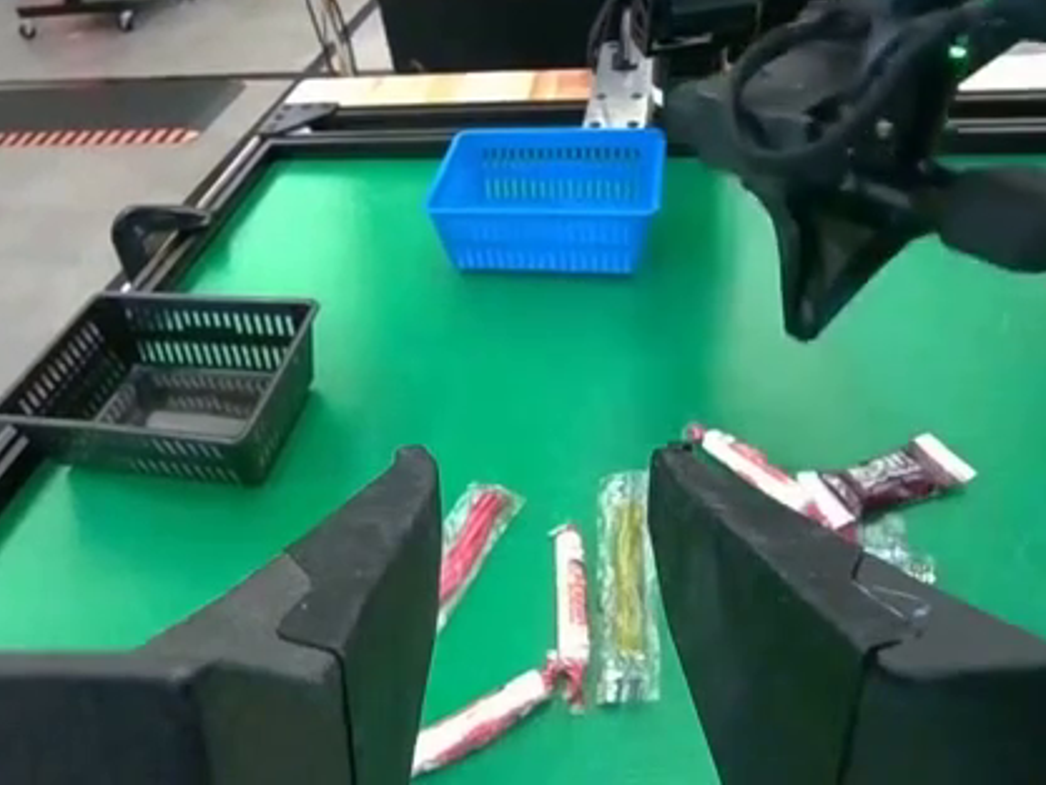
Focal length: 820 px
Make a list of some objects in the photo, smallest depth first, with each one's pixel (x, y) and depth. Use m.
1. red and white wrapped candy: [480, 723]; 0.318 m
2. red and white wrapped candy: [570, 658]; 0.332 m
3. clear plastic wrapper: [628, 660]; 0.337 m
4. dark brown candy wrapper: [926, 467]; 0.386 m
5. clear plastic wrapper: [482, 512]; 0.402 m
6. blue plastic basket: [535, 199]; 0.616 m

